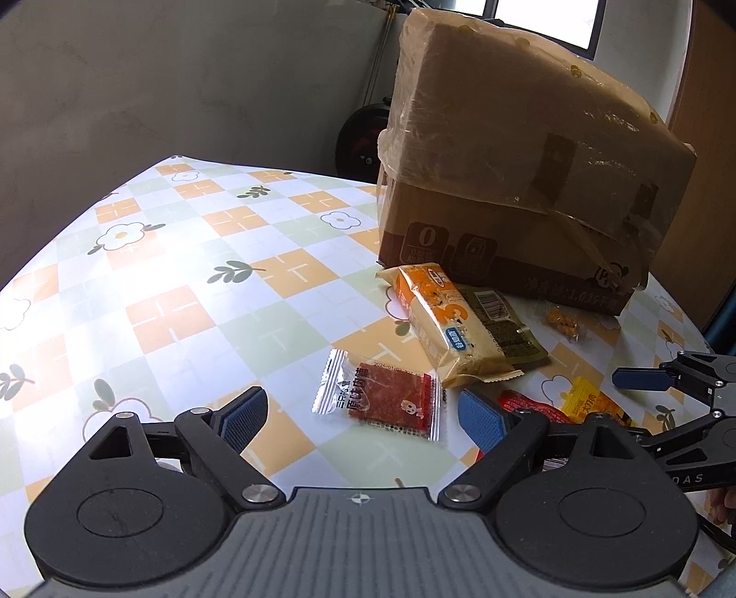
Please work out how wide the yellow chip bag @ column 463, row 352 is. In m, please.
0.041m

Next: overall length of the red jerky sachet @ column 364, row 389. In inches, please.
2.8in

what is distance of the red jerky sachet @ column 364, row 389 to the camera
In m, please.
0.198m

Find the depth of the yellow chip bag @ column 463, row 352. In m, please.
0.198m

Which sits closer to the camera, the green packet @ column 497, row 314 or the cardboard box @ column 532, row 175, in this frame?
the cardboard box

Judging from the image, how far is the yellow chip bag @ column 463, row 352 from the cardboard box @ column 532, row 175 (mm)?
149mm

